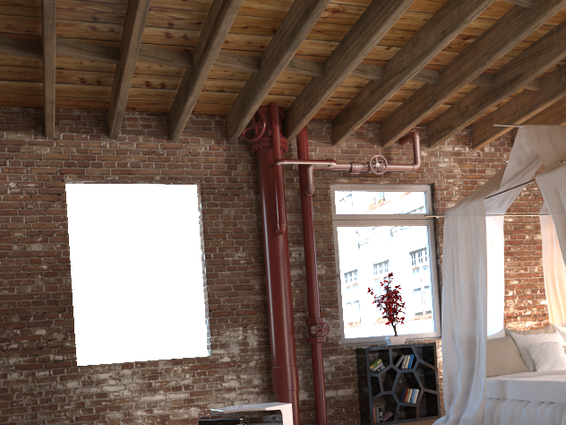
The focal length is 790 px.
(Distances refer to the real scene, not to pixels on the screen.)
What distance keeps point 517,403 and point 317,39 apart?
352 cm

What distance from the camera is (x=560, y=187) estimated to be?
232 inches

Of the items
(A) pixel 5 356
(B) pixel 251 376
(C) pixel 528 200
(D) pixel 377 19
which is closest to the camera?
(D) pixel 377 19

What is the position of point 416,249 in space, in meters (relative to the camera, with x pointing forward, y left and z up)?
(9.08, -1.54, -0.42)

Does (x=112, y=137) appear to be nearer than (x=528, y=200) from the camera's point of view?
Yes

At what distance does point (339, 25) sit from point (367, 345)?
11.7 ft

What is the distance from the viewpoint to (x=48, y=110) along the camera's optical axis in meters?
7.42

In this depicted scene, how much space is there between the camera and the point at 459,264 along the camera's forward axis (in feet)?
23.8

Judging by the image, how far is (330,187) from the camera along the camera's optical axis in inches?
347

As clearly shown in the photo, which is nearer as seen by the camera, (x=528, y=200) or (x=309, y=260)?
(x=309, y=260)

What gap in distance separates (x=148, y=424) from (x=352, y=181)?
11.1 ft

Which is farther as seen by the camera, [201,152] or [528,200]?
[528,200]

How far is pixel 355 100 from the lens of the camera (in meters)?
8.23

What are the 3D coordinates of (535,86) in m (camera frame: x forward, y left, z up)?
(8.02, -2.55, 1.28)

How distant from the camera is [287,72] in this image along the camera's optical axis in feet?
24.9

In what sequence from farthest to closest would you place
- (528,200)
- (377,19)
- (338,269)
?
(528,200) > (338,269) > (377,19)

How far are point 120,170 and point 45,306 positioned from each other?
59.6 inches

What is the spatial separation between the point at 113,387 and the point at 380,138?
13.0 feet

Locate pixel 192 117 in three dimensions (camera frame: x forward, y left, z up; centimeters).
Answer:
(853, 91, 96)

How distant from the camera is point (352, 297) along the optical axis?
28.7 feet

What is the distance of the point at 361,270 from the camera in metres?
8.84

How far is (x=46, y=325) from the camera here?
25.5 feet

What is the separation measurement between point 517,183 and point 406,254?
1.87 metres
